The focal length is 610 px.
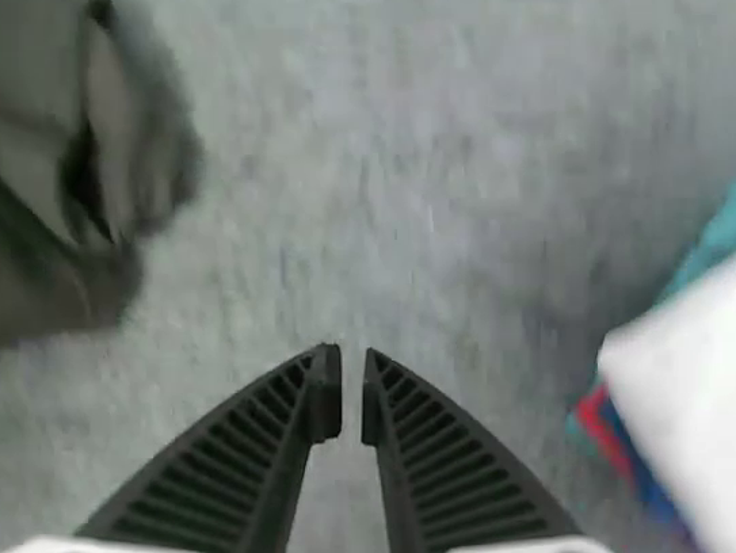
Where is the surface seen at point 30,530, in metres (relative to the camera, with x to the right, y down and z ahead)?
(-0.140, 0.105, 0.260)

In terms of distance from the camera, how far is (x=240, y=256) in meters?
0.269

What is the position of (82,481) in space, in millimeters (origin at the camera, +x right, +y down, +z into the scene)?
(-119, 86, 262)

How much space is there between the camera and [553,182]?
0.279 m

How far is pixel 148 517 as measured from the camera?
0.087 metres

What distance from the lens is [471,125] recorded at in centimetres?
27.8

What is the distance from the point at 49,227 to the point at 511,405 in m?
0.216

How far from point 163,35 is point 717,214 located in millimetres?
266

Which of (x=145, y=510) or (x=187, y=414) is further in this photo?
(x=187, y=414)

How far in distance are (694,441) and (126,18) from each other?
11.21 inches

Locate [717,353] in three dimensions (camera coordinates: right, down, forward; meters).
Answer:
(0.126, 0.028, 0.218)

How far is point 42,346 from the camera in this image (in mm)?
263

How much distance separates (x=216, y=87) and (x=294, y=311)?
4.13 inches

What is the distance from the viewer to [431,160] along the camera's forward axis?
0.276 meters

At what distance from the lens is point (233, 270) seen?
0.269 m

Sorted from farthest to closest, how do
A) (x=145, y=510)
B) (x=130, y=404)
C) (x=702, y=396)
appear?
(x=130, y=404) > (x=702, y=396) > (x=145, y=510)

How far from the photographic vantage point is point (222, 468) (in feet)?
0.313

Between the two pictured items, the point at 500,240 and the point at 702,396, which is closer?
the point at 702,396

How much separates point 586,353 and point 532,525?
0.206m

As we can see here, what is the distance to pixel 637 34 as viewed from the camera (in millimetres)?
284

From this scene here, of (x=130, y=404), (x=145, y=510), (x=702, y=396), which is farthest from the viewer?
(x=130, y=404)

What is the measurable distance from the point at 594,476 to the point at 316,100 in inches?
8.26

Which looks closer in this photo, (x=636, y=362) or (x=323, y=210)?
(x=636, y=362)
